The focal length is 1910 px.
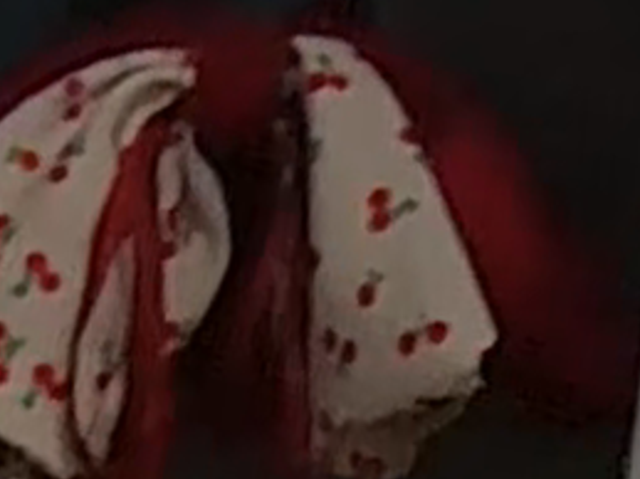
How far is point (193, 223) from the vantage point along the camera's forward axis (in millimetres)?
399

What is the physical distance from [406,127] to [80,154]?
6.6cm

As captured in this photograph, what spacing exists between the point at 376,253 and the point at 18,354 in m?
0.075

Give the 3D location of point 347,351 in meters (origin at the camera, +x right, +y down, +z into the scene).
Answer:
(0.005, 0.020, 0.345)

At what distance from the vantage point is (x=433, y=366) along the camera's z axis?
0.333 meters

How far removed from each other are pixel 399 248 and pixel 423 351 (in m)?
0.022

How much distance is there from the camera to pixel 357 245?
0.347 m

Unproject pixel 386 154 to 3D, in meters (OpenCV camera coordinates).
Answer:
(0.012, -0.016, 0.354)

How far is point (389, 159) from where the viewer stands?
0.354 metres

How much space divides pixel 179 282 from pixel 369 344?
2.68 inches

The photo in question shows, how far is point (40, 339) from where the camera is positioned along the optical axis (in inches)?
14.55

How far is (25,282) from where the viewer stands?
1.208ft

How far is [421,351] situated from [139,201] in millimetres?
77

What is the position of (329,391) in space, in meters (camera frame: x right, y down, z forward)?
(0.002, 0.027, 0.348)

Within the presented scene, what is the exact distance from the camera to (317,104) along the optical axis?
359 mm

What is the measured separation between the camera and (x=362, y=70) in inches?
14.42

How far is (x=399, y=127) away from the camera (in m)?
0.358

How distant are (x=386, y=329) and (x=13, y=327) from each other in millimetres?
77
